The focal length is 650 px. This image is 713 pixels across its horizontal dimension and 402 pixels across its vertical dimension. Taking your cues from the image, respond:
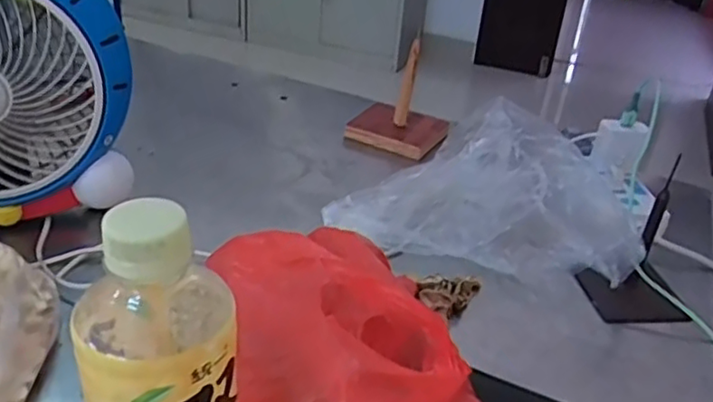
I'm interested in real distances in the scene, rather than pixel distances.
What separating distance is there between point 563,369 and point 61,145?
1.519 feet

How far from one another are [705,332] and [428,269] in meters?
0.236

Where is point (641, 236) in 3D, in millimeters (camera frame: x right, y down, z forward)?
(240, 30, 549)

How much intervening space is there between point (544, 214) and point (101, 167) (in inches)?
16.27

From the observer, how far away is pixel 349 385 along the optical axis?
30.3 centimetres

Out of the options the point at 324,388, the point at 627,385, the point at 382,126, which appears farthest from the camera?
the point at 382,126

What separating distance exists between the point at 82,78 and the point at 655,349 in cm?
53.3

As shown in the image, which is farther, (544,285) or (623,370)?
(544,285)

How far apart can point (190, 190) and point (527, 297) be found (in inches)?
14.32

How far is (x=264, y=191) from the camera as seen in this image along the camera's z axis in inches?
27.29

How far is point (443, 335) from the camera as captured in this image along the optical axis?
37.1 centimetres

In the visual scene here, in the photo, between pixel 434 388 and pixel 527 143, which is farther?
pixel 527 143

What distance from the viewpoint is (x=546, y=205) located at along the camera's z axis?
23.97 inches

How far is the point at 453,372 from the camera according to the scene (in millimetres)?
346

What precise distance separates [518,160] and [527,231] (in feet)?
0.276

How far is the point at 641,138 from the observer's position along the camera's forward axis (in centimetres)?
67.8

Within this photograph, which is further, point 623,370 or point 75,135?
point 75,135

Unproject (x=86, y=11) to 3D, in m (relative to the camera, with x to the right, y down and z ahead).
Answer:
(-0.228, -0.160, 0.551)

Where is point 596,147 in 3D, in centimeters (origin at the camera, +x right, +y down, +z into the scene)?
(27.1, -6.1, 73.5)

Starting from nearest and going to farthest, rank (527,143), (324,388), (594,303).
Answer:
(324,388)
(594,303)
(527,143)

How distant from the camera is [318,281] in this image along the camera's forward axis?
1.191ft

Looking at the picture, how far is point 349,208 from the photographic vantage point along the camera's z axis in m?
0.623

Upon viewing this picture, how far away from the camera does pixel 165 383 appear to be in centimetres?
23.6
